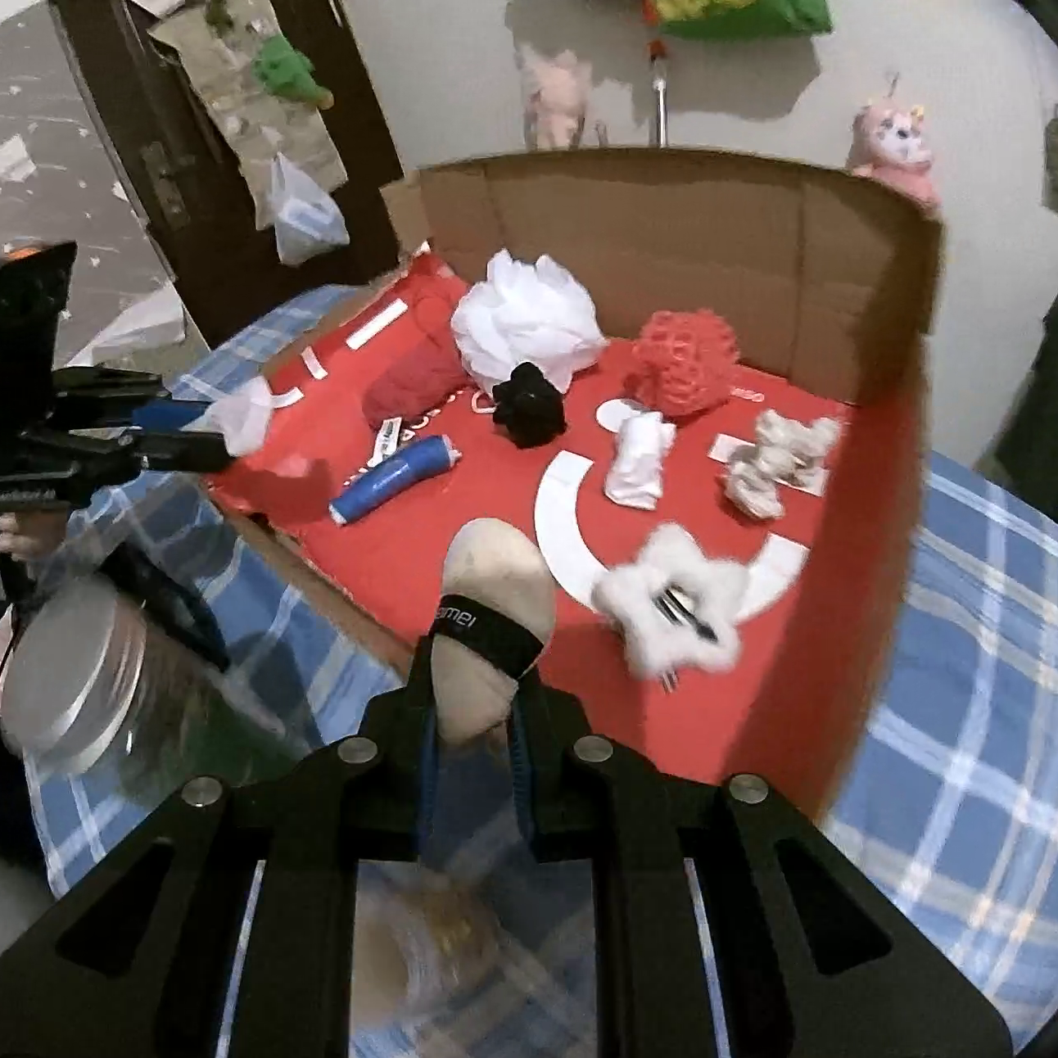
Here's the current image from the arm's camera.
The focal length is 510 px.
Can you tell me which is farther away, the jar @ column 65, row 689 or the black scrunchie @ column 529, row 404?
The black scrunchie.
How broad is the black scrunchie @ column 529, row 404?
42 millimetres.
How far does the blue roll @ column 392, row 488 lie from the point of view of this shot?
275 millimetres.
